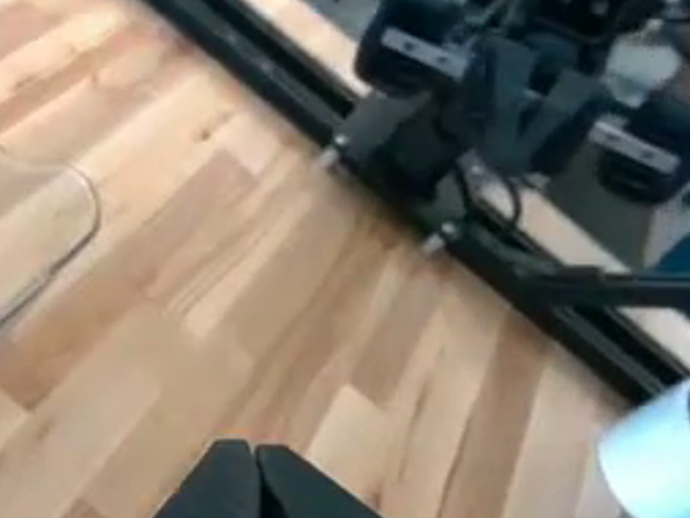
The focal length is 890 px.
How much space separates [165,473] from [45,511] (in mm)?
74

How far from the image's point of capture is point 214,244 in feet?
1.939

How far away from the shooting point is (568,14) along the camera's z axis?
533 millimetres

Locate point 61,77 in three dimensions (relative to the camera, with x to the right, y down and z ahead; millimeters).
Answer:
(-198, -127, 605)

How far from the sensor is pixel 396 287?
0.682m

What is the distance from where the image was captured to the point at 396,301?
67.2 centimetres

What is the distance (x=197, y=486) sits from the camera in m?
0.086

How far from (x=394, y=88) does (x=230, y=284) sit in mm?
158

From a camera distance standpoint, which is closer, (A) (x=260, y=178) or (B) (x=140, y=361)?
(B) (x=140, y=361)

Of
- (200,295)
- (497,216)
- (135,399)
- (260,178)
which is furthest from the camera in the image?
(497,216)

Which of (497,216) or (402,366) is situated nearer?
(402,366)

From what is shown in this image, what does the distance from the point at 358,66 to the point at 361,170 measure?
195mm

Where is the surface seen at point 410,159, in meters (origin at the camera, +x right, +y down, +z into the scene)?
(0.048, -0.078, 0.734)

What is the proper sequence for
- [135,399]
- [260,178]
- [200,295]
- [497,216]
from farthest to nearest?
1. [497,216]
2. [260,178]
3. [200,295]
4. [135,399]

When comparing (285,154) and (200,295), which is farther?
(285,154)

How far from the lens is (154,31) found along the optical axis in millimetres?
707

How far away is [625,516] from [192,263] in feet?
1.212

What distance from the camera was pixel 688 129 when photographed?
52.9 centimetres

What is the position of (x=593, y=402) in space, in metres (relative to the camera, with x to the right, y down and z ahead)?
(0.193, 0.116, 0.739)

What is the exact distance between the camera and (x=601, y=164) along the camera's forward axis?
21.61 inches

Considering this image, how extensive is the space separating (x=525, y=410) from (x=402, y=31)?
301 mm

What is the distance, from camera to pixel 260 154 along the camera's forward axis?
68.7 cm

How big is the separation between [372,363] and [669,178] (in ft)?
0.690
